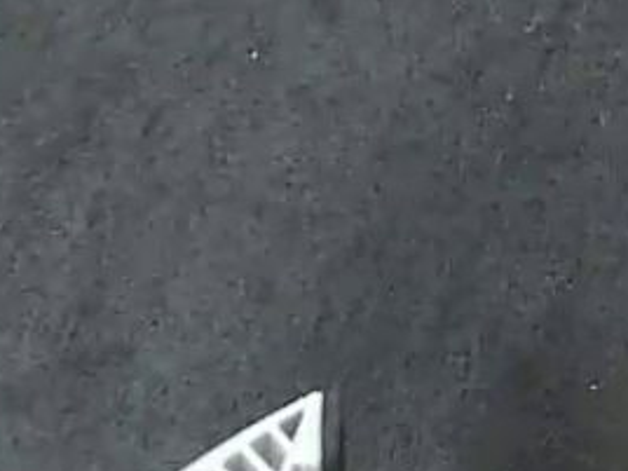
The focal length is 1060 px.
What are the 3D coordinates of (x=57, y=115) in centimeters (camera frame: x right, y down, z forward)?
(-4.1, -1.9, 17.4)

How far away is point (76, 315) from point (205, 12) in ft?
0.17

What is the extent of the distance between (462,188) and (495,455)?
42 millimetres

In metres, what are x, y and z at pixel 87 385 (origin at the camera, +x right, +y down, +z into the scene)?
(-0.035, 0.023, 0.167)

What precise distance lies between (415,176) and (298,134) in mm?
20

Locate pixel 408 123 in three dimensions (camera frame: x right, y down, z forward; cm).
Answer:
(1.5, -1.8, 16.9)

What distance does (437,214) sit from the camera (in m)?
0.17

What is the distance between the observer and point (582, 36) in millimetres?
169

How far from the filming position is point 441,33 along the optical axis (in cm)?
17.1

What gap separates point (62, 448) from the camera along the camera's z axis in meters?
0.17

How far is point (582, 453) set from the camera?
0.16 m

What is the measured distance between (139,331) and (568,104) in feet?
0.25

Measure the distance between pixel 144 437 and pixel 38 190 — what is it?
0.04 meters

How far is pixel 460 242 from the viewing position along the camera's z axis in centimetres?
16.5

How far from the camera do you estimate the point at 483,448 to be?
0.16 meters

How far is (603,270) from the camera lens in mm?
163

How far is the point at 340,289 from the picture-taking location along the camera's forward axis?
166 millimetres

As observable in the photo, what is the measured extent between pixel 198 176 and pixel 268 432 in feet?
0.20
